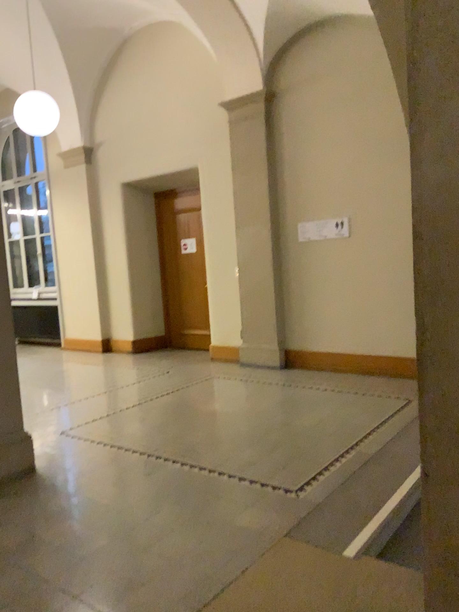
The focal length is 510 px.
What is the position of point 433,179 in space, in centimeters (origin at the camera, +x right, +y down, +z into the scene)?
(47, -28, 118)

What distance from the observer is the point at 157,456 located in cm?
355

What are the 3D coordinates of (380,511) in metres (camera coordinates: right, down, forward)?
(0.78, 1.09, 2.60)

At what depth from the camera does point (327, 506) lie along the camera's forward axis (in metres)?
2.70

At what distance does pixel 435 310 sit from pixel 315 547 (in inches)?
64.7

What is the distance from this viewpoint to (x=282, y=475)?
3.16 meters

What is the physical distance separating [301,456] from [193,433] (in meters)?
0.94

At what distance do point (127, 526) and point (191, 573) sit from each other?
0.56 meters

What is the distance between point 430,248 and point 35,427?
389 centimetres

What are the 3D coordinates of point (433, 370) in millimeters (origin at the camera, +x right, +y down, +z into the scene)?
(484, 169, 1203)

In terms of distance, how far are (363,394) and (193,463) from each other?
216 cm

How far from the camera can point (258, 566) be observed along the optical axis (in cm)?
222

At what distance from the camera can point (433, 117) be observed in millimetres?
1177

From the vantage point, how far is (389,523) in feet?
8.46

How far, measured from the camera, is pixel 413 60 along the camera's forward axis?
124 centimetres

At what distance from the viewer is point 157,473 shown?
3277 mm

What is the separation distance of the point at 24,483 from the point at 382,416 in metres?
2.72

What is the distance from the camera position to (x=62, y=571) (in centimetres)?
230
